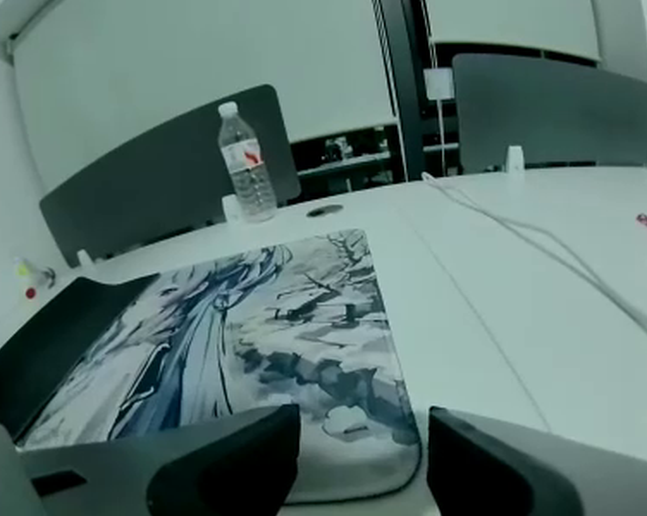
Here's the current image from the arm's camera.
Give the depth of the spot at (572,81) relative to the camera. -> Approximately 380 mm.
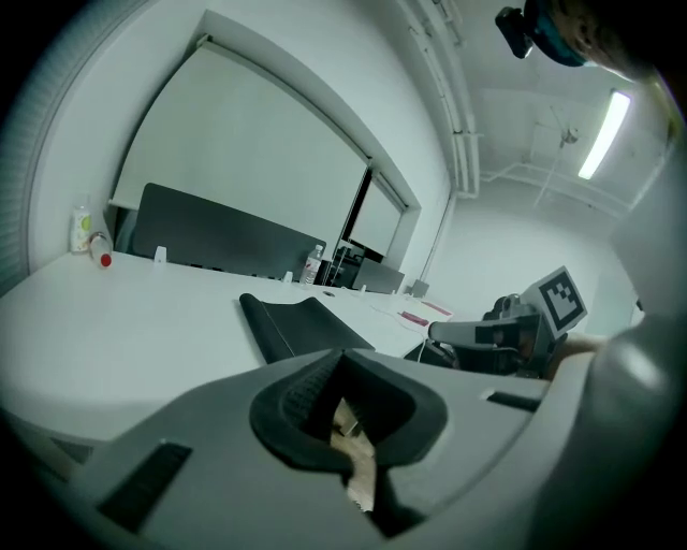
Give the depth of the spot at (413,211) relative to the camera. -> Approximately 1753 mm.
